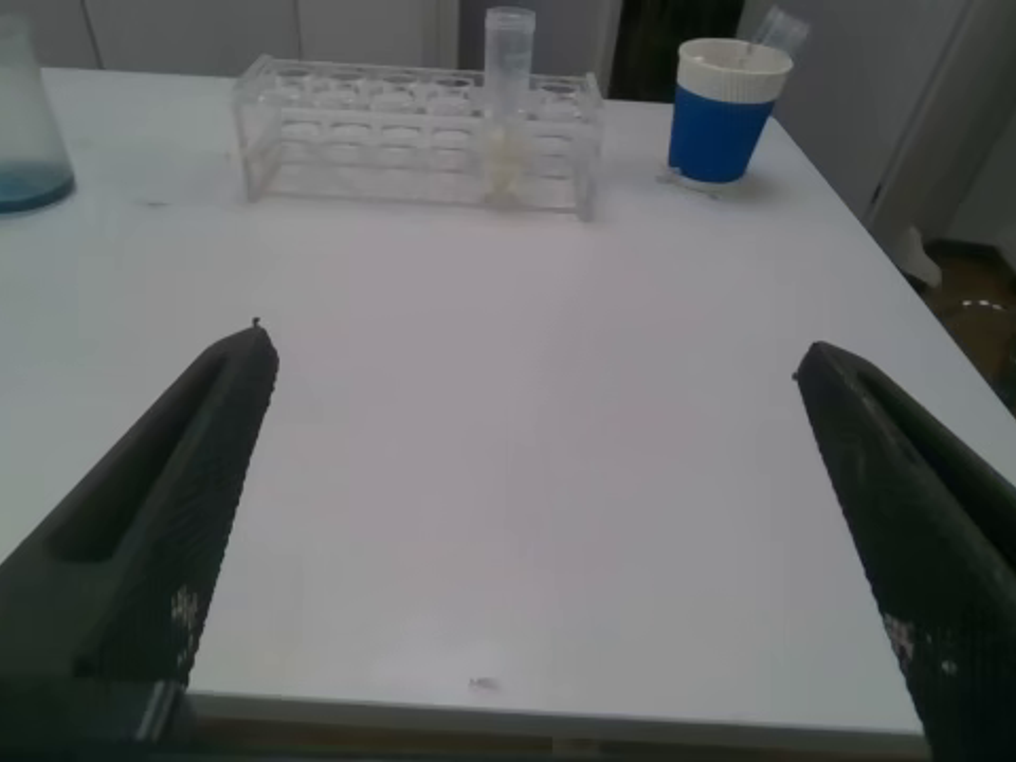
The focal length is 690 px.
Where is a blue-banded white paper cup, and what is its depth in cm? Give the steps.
Location: (731, 70)
Edge pixels: (721, 184), (737, 41)
Span in the image = sqrt((737 - 721)^2 + (184 - 41)^2) = 144 px
True span: about 10.2 cm
Distance from the camera = focal length * true span / span in the image = 690 * 10.2 / 144 = 48.9 cm
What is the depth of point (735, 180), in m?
0.530
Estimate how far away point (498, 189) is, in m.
0.478
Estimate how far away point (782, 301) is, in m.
0.409
